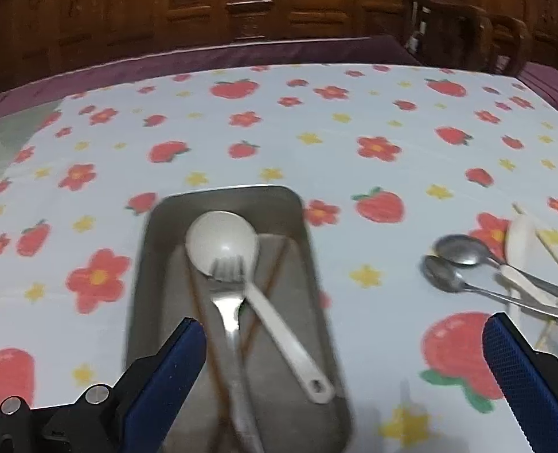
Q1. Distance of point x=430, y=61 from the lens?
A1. 92.3 centimetres

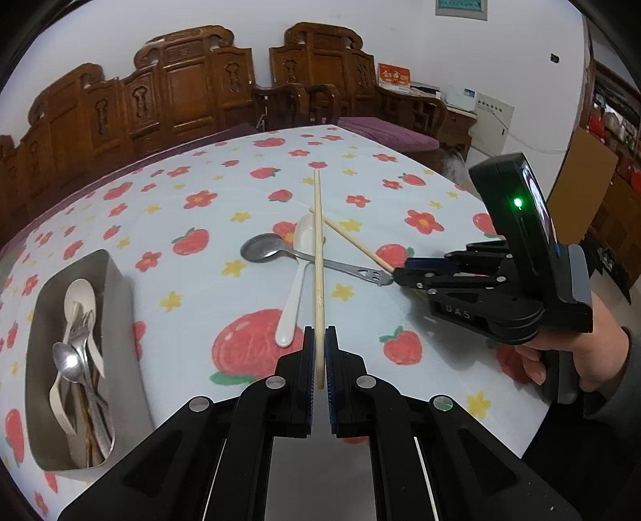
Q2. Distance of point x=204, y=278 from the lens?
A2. 23.1 centimetres

